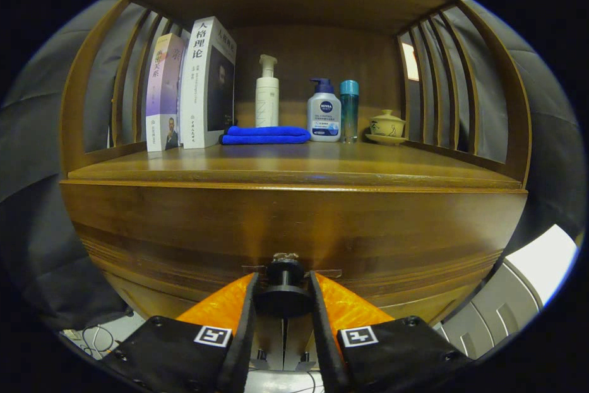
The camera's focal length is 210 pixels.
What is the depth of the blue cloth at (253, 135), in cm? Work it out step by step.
True size ≈ 13.0 cm
Edge pixels: (223, 135), (309, 135)
Size in the image = 309 - 223 = 86 px
Depth = focal length × true size / size in the image = 210 × 13.0 / 86 = 31.7 cm
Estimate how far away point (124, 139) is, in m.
0.243
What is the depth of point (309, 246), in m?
0.139
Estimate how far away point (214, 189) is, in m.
0.128
